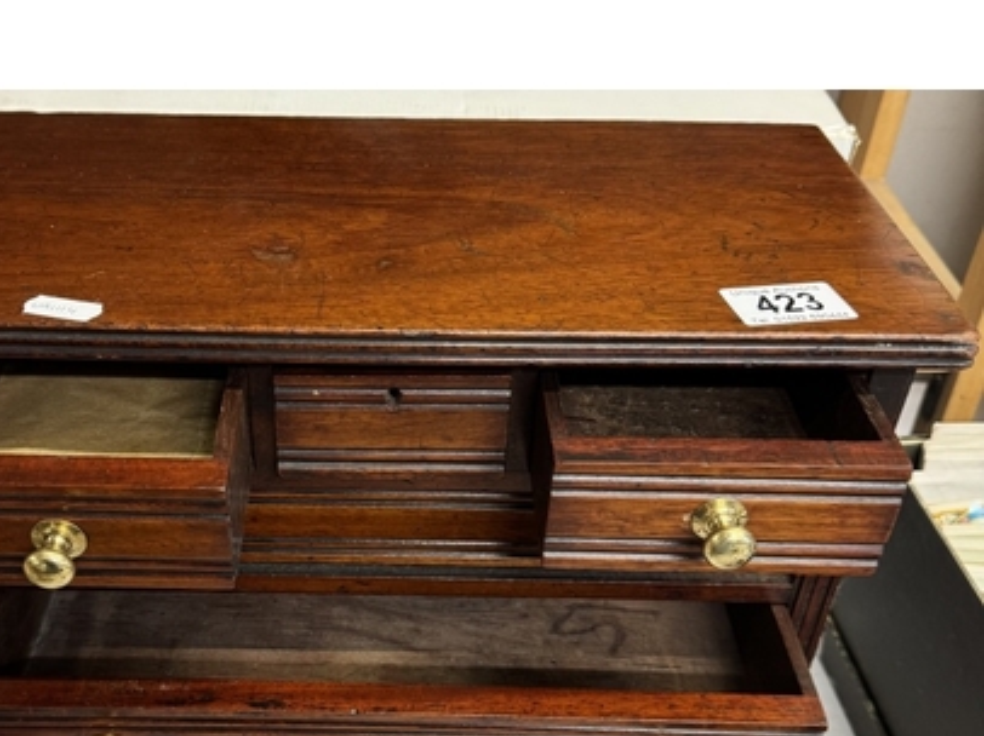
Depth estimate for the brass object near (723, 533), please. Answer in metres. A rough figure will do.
0.64
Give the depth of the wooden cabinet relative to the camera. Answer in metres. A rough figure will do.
0.70
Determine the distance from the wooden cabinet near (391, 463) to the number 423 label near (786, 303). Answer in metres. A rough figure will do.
0.16
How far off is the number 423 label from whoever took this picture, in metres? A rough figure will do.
0.64
